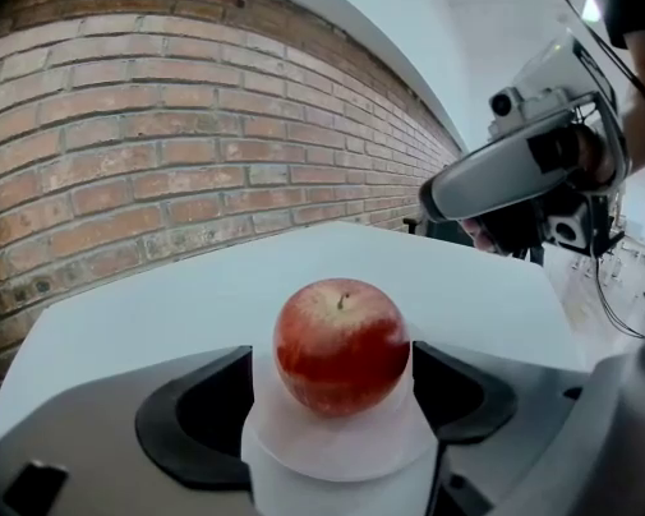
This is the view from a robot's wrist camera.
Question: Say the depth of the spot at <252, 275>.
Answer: 29.5 cm

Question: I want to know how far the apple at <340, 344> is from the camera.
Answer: 7.8 cm

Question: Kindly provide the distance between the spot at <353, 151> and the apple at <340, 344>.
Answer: 70.0 cm

